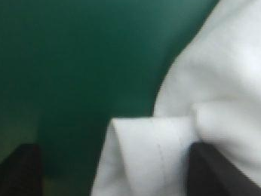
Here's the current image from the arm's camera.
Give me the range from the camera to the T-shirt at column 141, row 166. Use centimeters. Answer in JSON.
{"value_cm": 11.7}
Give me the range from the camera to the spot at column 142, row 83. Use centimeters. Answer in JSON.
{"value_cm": 12.3}
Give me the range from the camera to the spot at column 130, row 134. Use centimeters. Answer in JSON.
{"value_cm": 11.6}
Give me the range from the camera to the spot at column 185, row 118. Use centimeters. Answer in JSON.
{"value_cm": 11.9}
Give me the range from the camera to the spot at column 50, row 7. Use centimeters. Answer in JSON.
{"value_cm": 11.8}
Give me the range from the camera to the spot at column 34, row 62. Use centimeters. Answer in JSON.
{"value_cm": 12.2}
